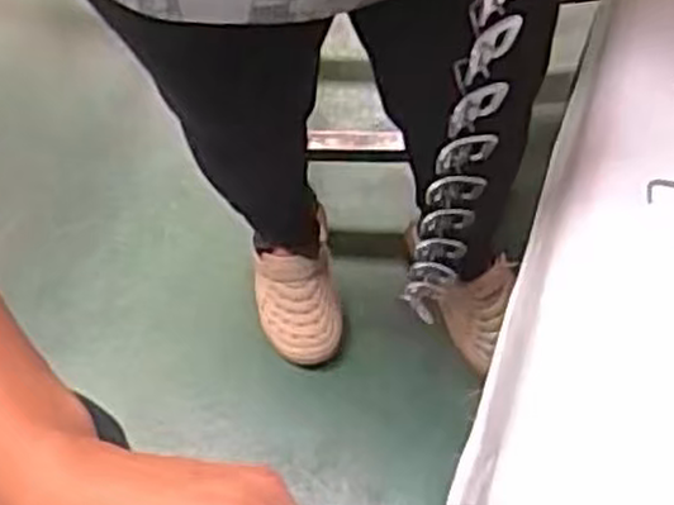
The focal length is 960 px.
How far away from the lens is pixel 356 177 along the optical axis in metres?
1.322

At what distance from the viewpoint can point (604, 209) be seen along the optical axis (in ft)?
1.557

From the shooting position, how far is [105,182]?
133.5cm

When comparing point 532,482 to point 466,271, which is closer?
point 532,482

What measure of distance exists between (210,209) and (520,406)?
2.974ft

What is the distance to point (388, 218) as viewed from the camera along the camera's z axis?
4.415ft

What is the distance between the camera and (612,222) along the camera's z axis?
473 mm

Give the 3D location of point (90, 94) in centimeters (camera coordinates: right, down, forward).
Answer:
(-35.1, -22.5, 137.6)

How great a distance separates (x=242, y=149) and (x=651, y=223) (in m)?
0.531

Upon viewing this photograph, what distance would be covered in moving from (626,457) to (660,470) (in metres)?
0.016

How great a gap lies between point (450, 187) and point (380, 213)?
0.789 m

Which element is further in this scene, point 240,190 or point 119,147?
point 119,147

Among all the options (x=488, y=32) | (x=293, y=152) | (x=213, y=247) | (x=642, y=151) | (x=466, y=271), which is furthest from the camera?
(x=213, y=247)

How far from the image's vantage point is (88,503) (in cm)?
26.2

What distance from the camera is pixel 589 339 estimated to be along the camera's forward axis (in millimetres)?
456

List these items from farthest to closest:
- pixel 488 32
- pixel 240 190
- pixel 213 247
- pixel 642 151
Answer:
pixel 213 247 > pixel 240 190 > pixel 642 151 > pixel 488 32

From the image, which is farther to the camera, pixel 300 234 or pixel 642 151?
pixel 300 234

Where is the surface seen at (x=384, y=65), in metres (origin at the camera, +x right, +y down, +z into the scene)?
(0.050, -0.196, 1.011)

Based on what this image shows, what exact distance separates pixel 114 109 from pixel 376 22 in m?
0.556

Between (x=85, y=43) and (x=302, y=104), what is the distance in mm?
706

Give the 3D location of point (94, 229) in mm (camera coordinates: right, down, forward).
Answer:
(-335, -31, 1326)

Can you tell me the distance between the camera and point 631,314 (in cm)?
45.9

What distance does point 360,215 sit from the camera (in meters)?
1.349
